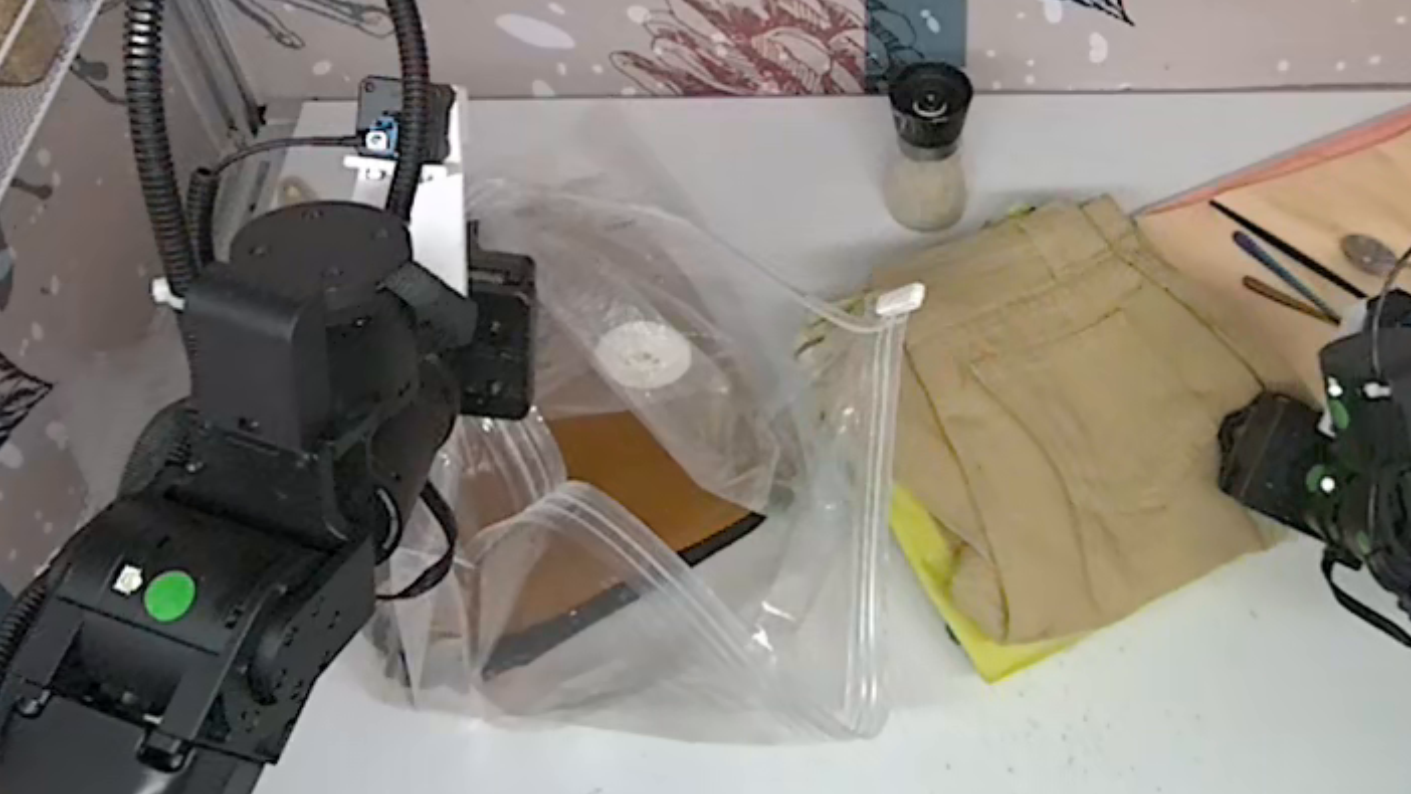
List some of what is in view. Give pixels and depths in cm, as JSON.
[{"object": "black lid pepper grinder", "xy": [929, 97], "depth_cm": 107.8}]
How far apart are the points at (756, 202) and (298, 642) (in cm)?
72.8
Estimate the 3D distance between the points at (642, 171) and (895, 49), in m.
0.242
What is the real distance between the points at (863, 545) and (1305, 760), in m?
0.294
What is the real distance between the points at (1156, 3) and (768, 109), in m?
0.344
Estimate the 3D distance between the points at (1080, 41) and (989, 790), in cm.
63.7
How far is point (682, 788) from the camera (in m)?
0.870
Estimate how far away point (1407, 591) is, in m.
0.678
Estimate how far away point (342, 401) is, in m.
0.481
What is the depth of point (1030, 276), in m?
0.999
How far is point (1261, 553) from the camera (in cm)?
90.2
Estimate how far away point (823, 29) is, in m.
1.249
